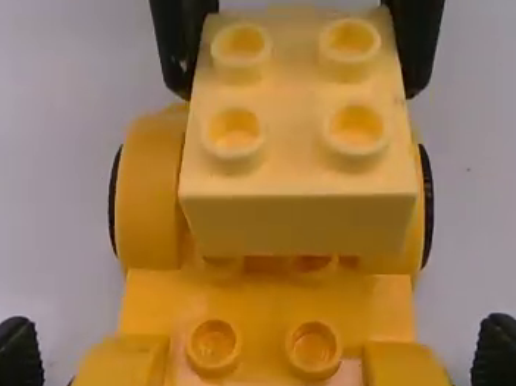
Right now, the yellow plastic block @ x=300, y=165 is 3.5 centimeters from the gripper tips.
